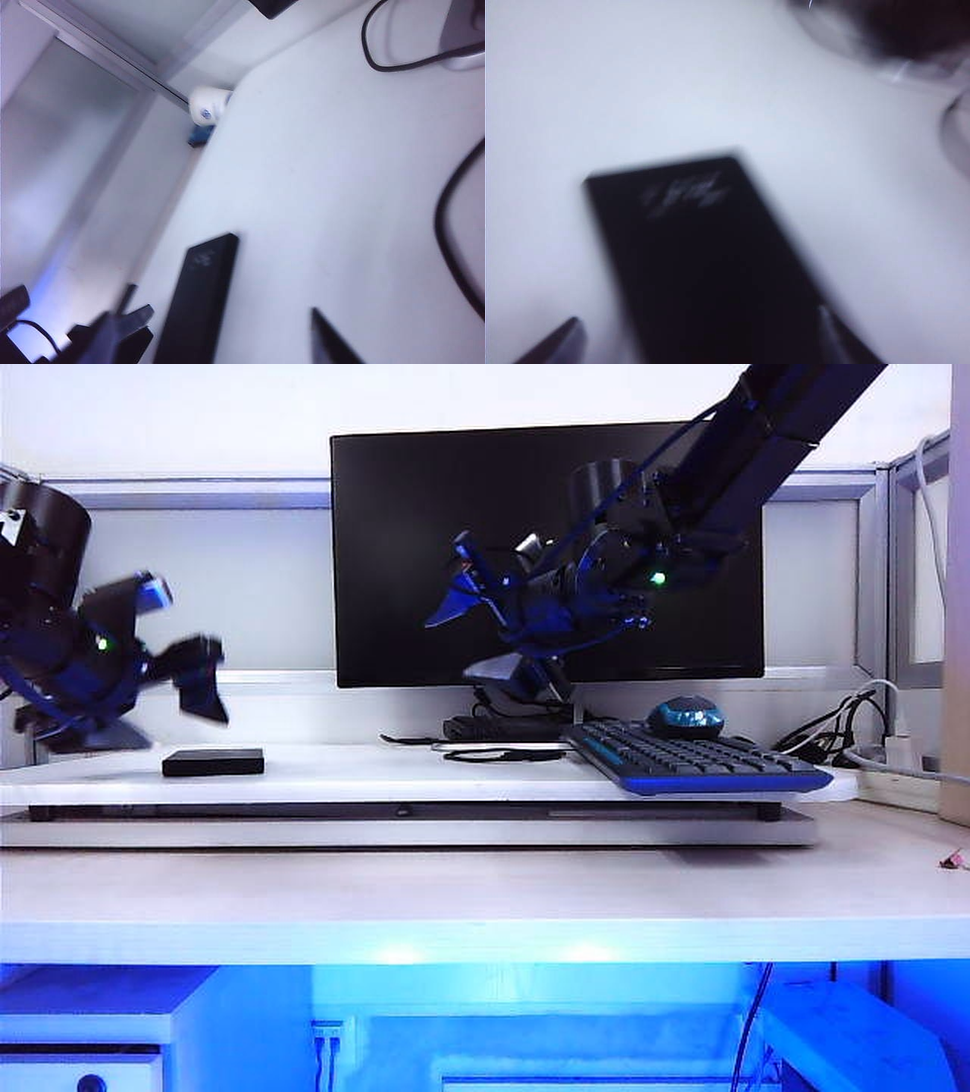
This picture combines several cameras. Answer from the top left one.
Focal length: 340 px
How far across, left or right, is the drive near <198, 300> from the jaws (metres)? left 0.037
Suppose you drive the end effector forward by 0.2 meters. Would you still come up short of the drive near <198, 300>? No
